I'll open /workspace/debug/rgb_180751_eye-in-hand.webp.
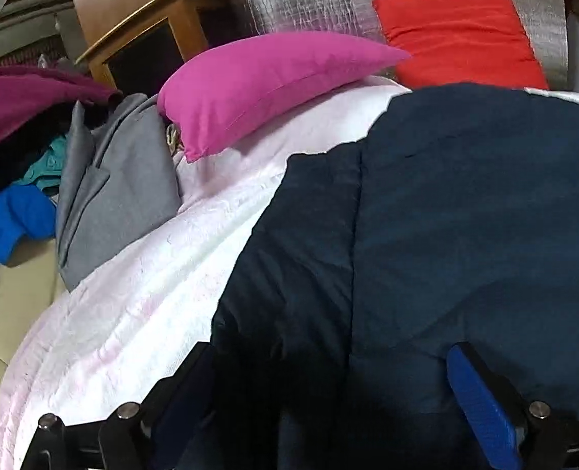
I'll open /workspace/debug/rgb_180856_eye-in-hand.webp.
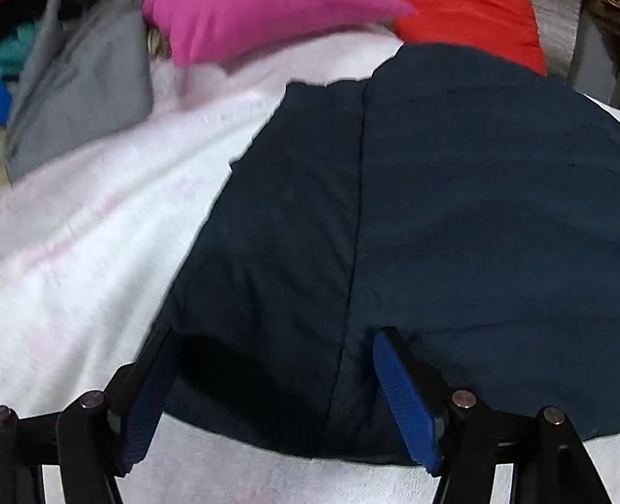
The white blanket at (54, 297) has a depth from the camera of 212mm.
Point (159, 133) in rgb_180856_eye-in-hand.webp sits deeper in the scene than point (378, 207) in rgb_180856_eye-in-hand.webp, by 229mm.
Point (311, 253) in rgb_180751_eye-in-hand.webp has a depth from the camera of 186mm.
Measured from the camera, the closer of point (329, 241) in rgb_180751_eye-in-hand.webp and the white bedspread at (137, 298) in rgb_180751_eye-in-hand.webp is point (329, 241) in rgb_180751_eye-in-hand.webp.
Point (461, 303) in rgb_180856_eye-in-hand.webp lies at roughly 130mm from the camera.
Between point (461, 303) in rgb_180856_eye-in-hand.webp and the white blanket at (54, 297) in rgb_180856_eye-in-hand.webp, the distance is 278mm.
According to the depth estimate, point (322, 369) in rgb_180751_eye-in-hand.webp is 127mm from the camera.
